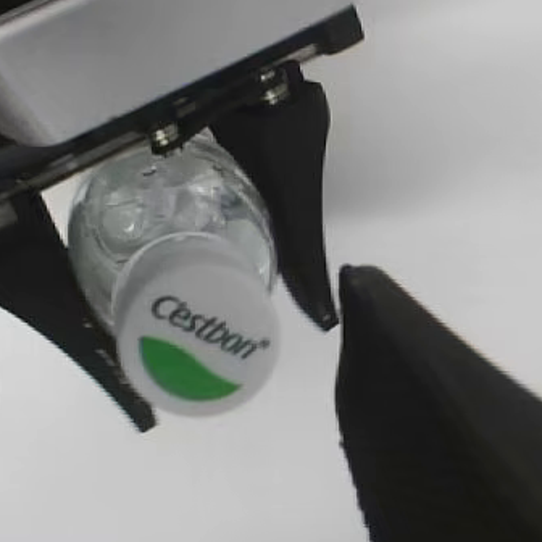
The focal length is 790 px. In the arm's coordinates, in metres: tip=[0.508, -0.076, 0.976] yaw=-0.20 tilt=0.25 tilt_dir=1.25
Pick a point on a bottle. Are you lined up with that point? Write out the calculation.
Bottle: pixel (204, 358)
Where the gripper would land: (158, 281)
Gap right in the image: about 0.009 m
Gap up in the image: about -0.015 m
Image right, in the arm's axes = (cos(yaw), sin(yaw)) = (cos(-0.20), sin(-0.20)) = (0.980, -0.199)
Image up, in the arm's axes = (-sin(yaw), cos(yaw)) = (0.199, 0.980)
Move = gap right * image right + gap up * image up = 0.009 * (0.980, -0.199) + (-0.015) * (0.199, 0.980) = (0.006, -0.016) m
Target = tip + move = (0.508, -0.076) + (0.006, -0.016) = (0.514, -0.092) m
Distance to move = sqrt(0.006^2 + (-0.016)^2) = 0.017 m
Lined up (within 0.02 m)? 0.017 < 0.02, so yes
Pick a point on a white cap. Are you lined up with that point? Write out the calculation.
White cap: pixel (192, 310)
Where the gripper would land: (158, 281)
Gap right in the image: about 0.007 m
Gap up in the image: about -0.006 m
Image right, in the arm's axes = (cos(yaw), sin(yaw)) = (cos(-0.20), sin(-0.20)) = (0.980, -0.199)
Image up, in the arm's axes = (-sin(yaw), cos(yaw)) = (0.199, 0.980)
Move = gap right * image right + gap up * image up = 0.007 * (0.980, -0.199) + (-0.006) * (0.199, 0.980) = (0.006, -0.007) m
Target = tip + move = (0.508, -0.076) + (0.006, -0.007) = (0.514, -0.083) m
Distance to move = sqrt(0.006^2 + (-0.007)^2) = 0.009 m
Lined up (within 0.02 m)? 0.009 < 0.02, so yes
